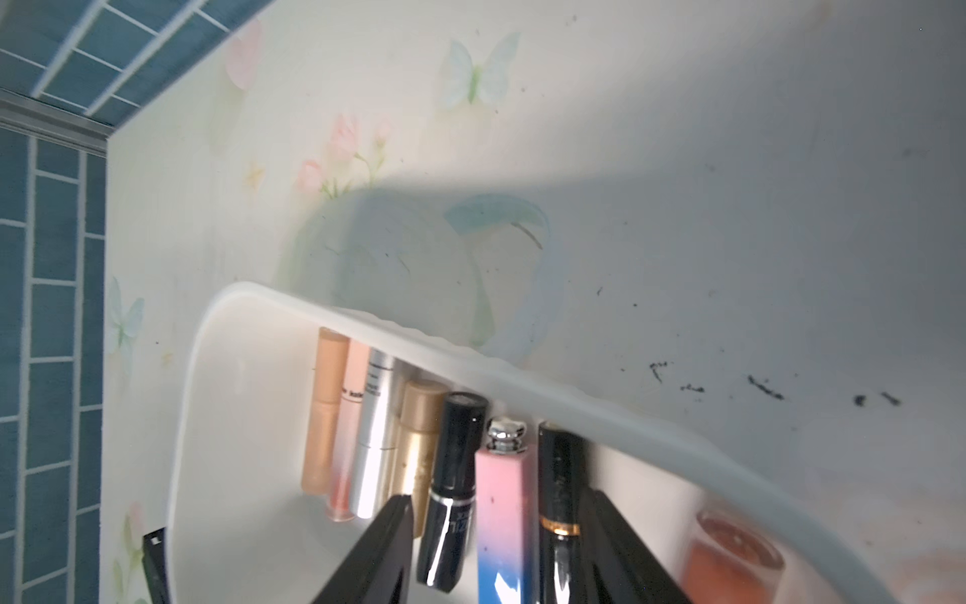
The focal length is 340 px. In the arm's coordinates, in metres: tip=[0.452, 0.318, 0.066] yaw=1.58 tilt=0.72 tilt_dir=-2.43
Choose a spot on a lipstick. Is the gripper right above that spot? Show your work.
Lipstick: at (464, 409)
Where the gripper would land: (533, 468)
Gap right in the picture ≈ -0.029 m
Gap up in the picture ≈ 0.016 m
Picture right, in the arm's axes = (cos(yaw), sin(yaw)) = (cos(1.58), sin(1.58)) = (-0.009, 1.000)
Picture up, in the arm's axes = (-sin(yaw), cos(yaw)) = (-1.000, -0.009)
Move = gap right * picture right + gap up * picture up = -0.029 * (-0.009, 1.000) + 0.016 * (-1.000, -0.009) = (-0.016, -0.029) m
New position = tip + move = (0.452, 0.318) + (-0.016, -0.029) = (0.436, 0.289) m
Length of the move = sqrt((-0.016)^2 + (-0.029)^2) = 0.033 m
Lined up (within 0.02 m)? 0.033 >= 0.02, so no
